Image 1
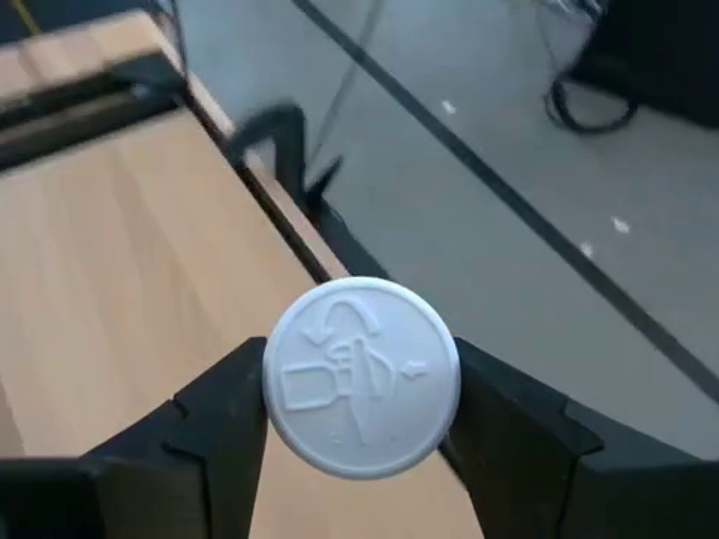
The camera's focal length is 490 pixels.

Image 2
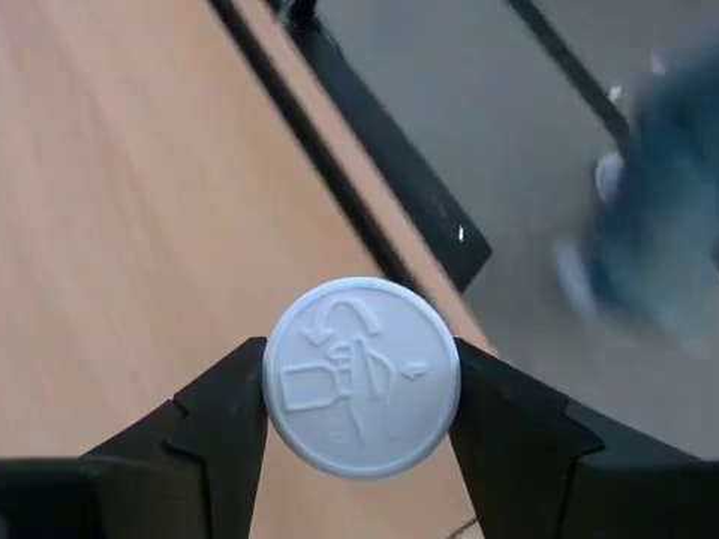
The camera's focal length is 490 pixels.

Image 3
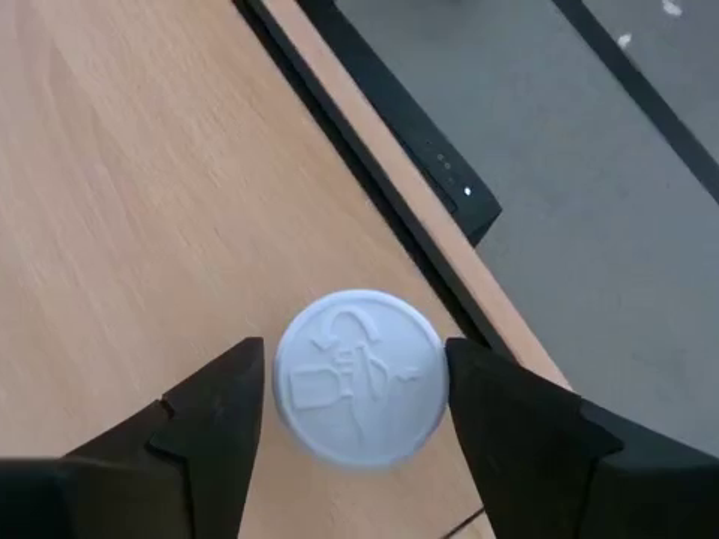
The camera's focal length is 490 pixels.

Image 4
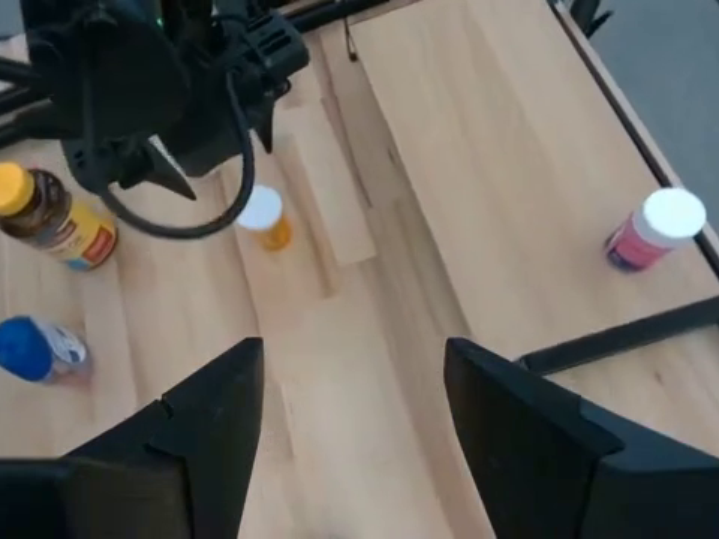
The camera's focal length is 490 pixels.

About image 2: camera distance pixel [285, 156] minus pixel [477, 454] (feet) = 0.5
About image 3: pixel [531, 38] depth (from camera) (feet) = 4.3
